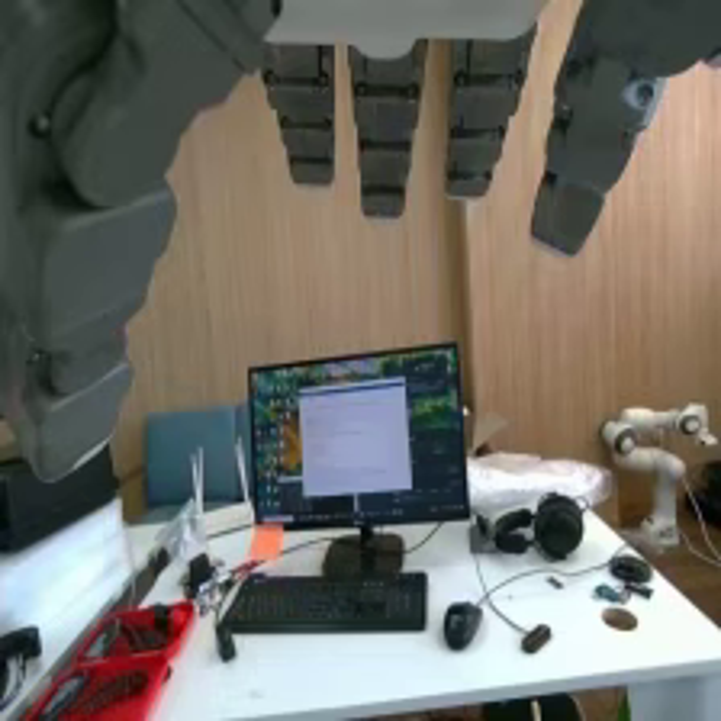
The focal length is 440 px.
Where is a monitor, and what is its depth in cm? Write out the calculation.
Location: (355, 432)
Edges: (251, 466), (463, 445)
Apparent size = sqrt((463 - 251)^2 + (466 - 445)^2) = 213 px
Actual size ≈ 53.8 cm
Depth = focal length * actual size / apparent size = 440 * 53.8 / 213 = 111.1 cm
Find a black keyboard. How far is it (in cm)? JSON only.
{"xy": [326, 603], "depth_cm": 96.0}
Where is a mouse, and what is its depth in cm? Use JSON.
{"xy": [461, 626], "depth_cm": 82.3}
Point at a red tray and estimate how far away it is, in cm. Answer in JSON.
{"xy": [120, 661], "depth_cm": 85.0}
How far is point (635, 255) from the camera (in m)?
2.714
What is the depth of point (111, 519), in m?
1.262
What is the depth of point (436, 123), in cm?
283.2
